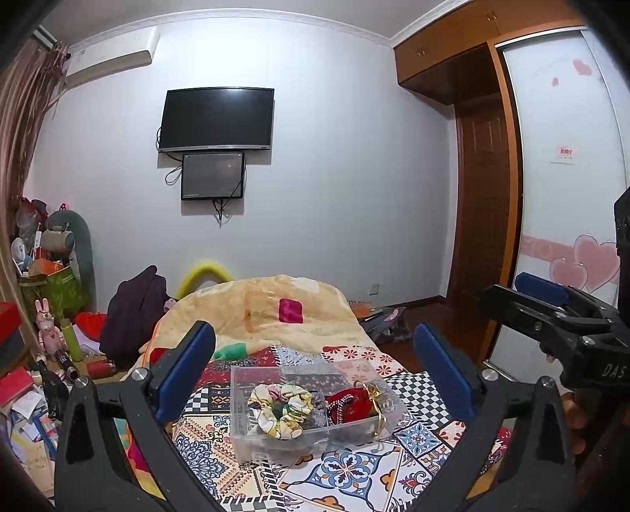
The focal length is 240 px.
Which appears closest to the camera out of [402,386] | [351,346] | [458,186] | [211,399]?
[211,399]

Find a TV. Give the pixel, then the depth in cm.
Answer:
(217,118), 123.7 cm

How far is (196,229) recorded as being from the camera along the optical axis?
4.644 feet

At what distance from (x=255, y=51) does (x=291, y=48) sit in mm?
275

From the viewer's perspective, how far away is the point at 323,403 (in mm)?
323

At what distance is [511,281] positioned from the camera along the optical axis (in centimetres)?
100.7

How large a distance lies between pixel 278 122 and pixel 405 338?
175.2 centimetres

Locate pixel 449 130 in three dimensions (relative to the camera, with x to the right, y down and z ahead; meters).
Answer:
(1.337, -1.243, 1.925)

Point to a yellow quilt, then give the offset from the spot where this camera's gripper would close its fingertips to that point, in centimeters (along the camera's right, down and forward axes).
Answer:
(268, 311), offset (-15.7, 15.6, 65.2)

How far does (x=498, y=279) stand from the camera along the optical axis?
1571mm

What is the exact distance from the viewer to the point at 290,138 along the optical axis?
1.487 metres

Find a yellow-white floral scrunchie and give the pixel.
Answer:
[282,404]

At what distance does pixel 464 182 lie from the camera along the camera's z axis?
1.890 meters

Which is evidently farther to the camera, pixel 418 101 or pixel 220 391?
pixel 418 101

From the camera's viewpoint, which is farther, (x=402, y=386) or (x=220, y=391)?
(x=402, y=386)

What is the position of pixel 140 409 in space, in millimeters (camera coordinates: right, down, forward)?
(-53, 47, 48)

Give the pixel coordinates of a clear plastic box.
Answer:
(315, 410)

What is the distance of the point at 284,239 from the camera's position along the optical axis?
162.5 cm

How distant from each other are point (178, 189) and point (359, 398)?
1507 millimetres

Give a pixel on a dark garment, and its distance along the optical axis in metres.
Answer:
[134, 311], 0.658 metres

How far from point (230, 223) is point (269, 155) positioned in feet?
1.665

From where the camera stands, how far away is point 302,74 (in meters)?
1.397
